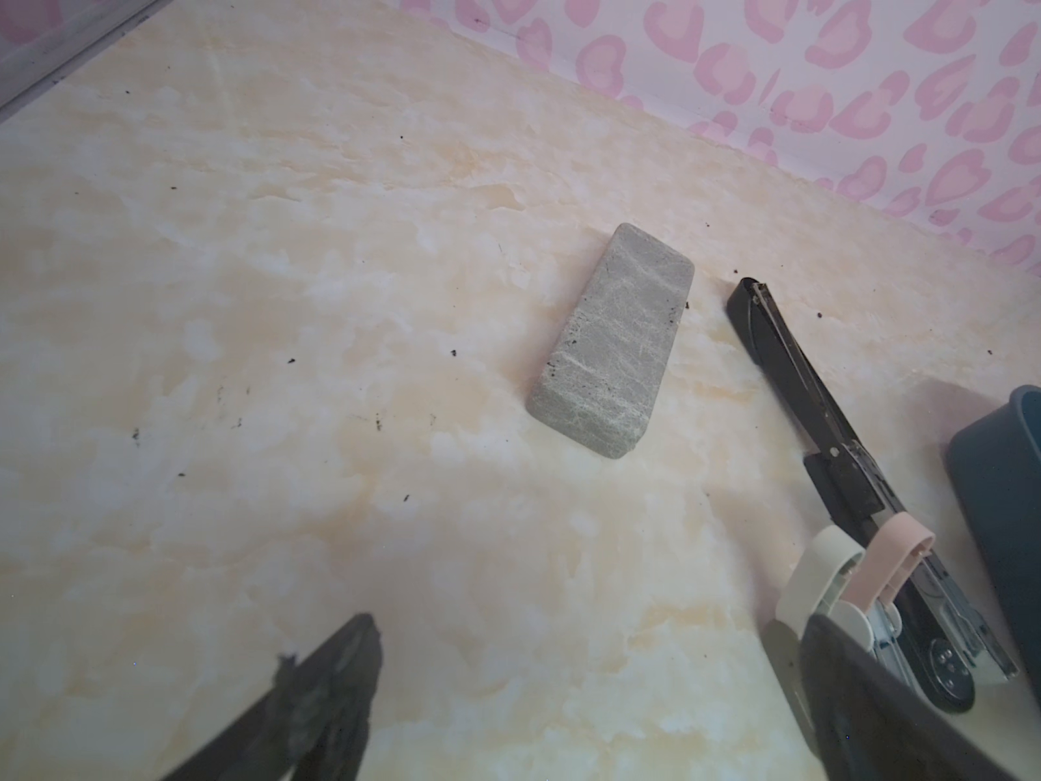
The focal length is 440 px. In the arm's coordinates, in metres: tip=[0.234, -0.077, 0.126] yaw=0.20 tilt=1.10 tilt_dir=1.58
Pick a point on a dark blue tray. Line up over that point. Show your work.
Dark blue tray: pixel (1025, 465)
Where the gripper would land: (487, 676)
Gap right in the picture ≈ 0.345 m
Gap up in the picture ≈ 0.115 m
Picture right, in the arm's axes = (cos(yaw), sin(yaw)) = (cos(0.20), sin(0.20)) = (0.980, 0.199)
Picture up, in the arm's axes = (-sin(yaw), cos(yaw)) = (-0.199, 0.980)
Move = gap right × picture right + gap up × picture up = 0.345 × (0.980, 0.199) + 0.115 × (-0.199, 0.980) = (0.315, 0.181) m
New position = tip + move = (0.234, -0.077) + (0.315, 0.181) = (0.549, 0.104) m
Length of the move = √(0.315² + 0.181²) = 0.363 m
Lined up before the move (within 0.02 m)? 0.363 ≥ 0.02, so no
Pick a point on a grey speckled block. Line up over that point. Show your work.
Grey speckled block: pixel (595, 392)
Where the gripper would land: (487, 676)
Gap right in the picture ≈ 0.039 m
Gap up in the picture ≈ 0.122 m
Picture right, in the arm's axes = (cos(yaw), sin(yaw)) = (cos(0.20), sin(0.20)) = (0.980, 0.199)
Picture up, in the arm's axes = (-sin(yaw), cos(yaw)) = (-0.199, 0.980)
Move = gap right × picture right + gap up × picture up = 0.039 × (0.980, 0.199) + 0.122 × (-0.199, 0.980) = (0.014, 0.127) m
New position = tip + move = (0.234, -0.077) + (0.014, 0.127) = (0.248, 0.050) m
Length of the move = √(0.014² + 0.127²) = 0.128 m
Lined up before the move (within 0.02 m)? 0.128 ≥ 0.02, so no
